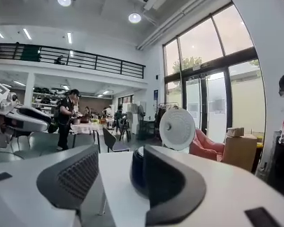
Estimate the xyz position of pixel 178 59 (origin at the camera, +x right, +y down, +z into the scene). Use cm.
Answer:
(153.4, -211.7, 392.8)

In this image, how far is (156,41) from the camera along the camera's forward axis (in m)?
4.43

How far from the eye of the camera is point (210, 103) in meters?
3.02

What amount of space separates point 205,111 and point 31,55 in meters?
6.68

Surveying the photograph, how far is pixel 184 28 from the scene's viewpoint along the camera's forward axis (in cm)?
332.4

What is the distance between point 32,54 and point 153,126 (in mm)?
5971

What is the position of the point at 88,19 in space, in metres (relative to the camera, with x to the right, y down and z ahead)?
(-2.333, -4.284, 3.268)

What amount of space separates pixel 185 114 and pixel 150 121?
157.93 inches

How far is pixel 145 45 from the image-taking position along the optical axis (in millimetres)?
4810

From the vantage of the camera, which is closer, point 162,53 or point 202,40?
point 202,40

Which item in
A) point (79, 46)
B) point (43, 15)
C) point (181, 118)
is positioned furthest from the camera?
point (79, 46)

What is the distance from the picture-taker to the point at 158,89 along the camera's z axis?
4.51 metres

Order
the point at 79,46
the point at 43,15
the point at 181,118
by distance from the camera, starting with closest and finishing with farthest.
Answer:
the point at 181,118 → the point at 43,15 → the point at 79,46

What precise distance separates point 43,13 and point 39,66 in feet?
8.94

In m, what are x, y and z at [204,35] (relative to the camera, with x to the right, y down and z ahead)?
(2.250, -2.501, 2.856)

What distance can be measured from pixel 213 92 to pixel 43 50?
624.3 cm

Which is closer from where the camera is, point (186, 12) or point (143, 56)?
point (186, 12)

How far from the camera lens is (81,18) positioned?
121.05 inches

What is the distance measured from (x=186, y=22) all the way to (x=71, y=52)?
16.019 ft

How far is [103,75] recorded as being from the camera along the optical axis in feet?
13.04

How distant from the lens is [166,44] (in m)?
4.36

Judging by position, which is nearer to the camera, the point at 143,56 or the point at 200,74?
the point at 200,74

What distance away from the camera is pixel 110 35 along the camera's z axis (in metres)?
4.07
